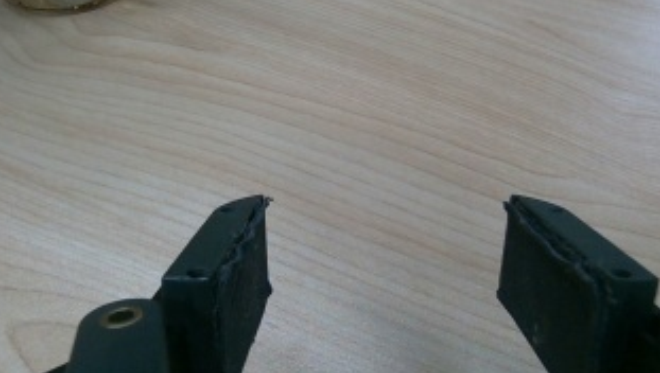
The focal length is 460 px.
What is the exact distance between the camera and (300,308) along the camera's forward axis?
5.48 inches

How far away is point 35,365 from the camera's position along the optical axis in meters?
0.129

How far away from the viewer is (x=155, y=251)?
151mm

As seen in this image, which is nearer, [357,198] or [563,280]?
[563,280]

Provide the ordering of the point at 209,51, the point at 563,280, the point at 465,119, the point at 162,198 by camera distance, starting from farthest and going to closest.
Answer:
the point at 209,51 → the point at 465,119 → the point at 162,198 → the point at 563,280

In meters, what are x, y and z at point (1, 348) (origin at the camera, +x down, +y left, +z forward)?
(0.046, 0.093, 0.132)

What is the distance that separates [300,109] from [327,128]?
1.6 centimetres

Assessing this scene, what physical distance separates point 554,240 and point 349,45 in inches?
6.18

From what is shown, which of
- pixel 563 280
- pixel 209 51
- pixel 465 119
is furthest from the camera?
pixel 209 51

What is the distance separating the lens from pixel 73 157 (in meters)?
0.174

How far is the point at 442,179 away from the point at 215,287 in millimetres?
117

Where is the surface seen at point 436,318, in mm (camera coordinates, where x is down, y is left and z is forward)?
(40, -32, 137)

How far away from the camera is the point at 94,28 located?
0.222 meters

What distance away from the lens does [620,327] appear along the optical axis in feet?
0.219

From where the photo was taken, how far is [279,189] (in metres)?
0.166

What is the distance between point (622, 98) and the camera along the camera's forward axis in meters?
0.197

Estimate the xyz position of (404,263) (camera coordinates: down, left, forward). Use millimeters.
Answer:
(25, -24, 148)

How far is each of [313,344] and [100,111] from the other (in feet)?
0.421

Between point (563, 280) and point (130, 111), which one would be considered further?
point (130, 111)

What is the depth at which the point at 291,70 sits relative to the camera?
20.5cm

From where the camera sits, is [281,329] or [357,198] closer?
[281,329]

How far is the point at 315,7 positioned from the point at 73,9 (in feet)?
0.382

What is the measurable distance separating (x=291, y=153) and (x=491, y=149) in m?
0.077
